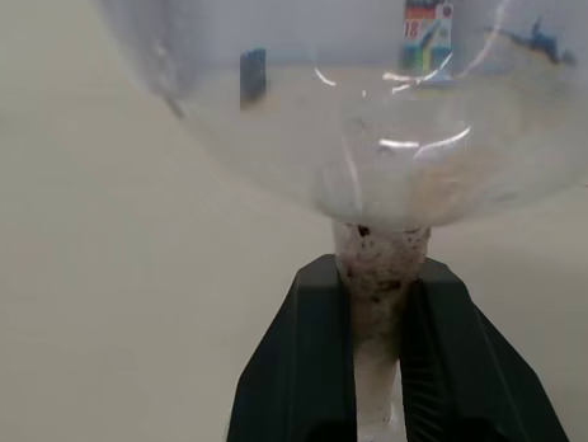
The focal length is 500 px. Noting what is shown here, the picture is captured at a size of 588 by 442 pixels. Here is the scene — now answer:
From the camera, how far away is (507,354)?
6.7cm

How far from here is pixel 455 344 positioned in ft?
0.218

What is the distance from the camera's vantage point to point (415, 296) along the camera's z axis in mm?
76

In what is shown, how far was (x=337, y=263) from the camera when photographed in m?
0.080

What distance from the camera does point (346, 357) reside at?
2.59 inches

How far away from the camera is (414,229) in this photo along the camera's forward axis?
74 millimetres

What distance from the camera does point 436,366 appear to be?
6.5 cm

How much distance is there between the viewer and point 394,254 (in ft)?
0.245
